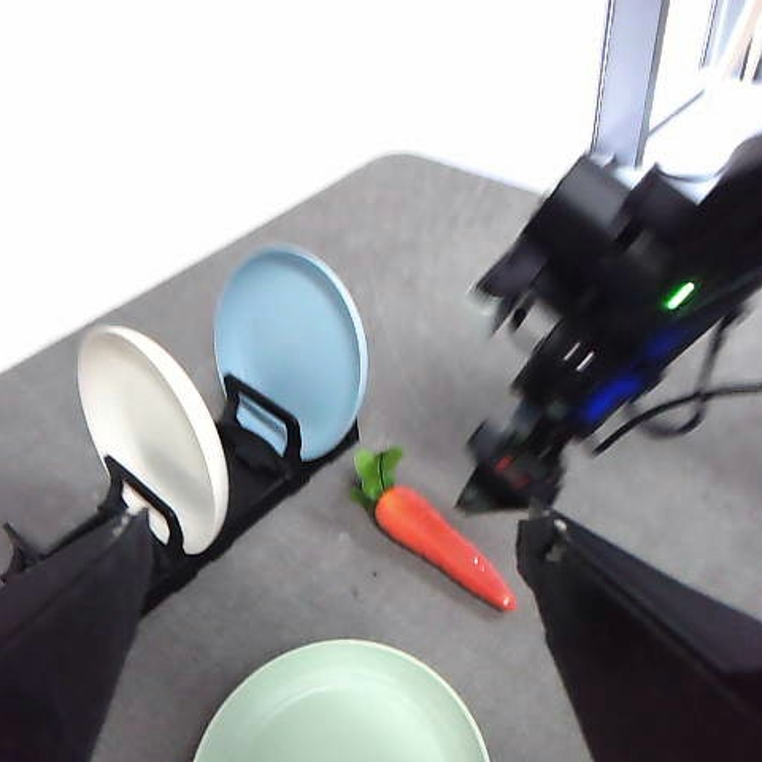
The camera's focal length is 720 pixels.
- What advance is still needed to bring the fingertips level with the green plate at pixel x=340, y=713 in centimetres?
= 29.5
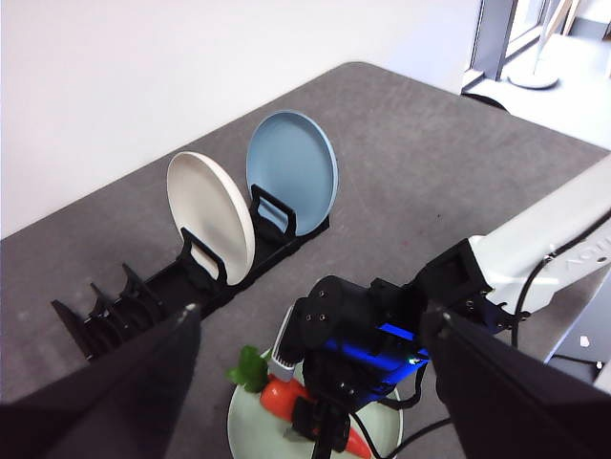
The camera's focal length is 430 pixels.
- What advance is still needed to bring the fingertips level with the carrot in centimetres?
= 24.1
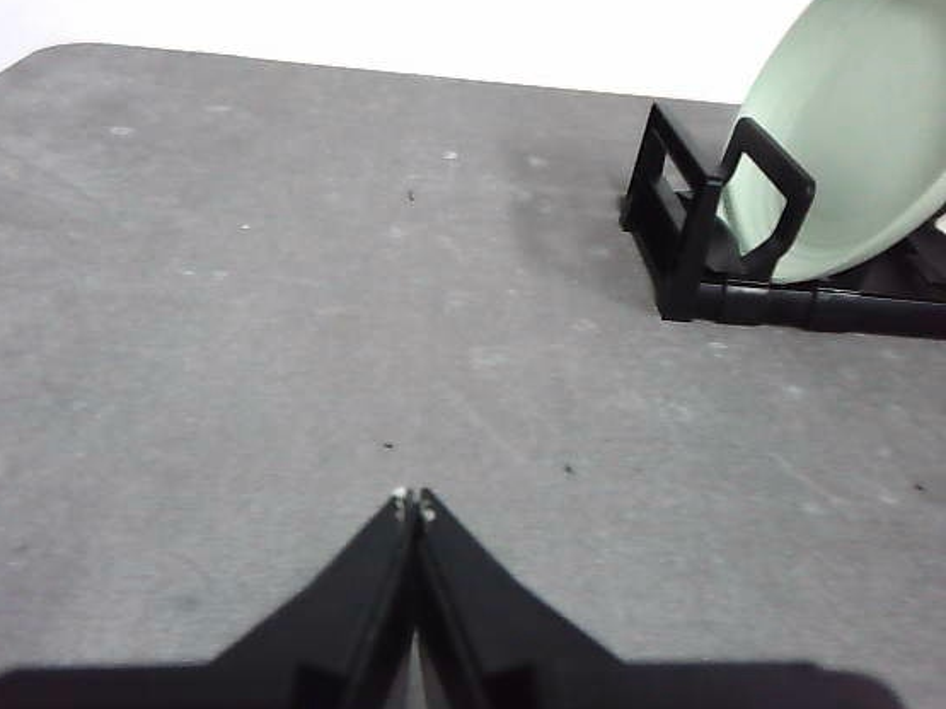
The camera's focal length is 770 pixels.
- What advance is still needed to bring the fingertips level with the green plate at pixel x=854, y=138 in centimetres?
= 32.7
